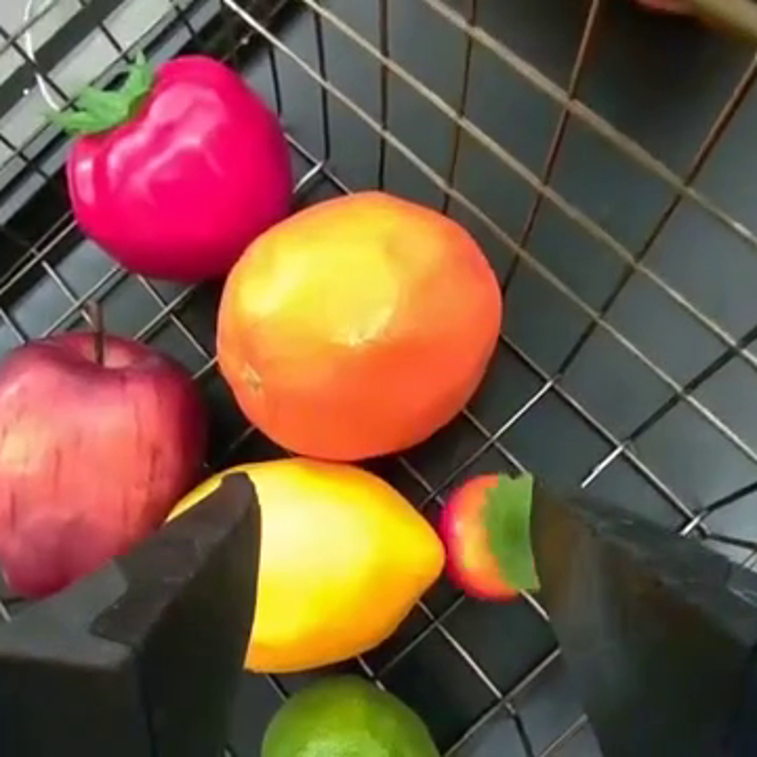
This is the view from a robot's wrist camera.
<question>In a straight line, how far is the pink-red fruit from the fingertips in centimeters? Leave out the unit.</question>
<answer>13.1</answer>
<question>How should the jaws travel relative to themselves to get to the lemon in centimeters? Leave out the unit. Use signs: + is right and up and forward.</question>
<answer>-1.3, -4.1, +4.5</answer>
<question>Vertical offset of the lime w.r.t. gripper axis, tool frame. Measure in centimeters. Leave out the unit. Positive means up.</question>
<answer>-7.9</answer>
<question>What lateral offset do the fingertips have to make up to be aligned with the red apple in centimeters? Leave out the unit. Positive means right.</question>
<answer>-7.5</answer>
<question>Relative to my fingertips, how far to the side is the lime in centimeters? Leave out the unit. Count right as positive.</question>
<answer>-0.7</answer>
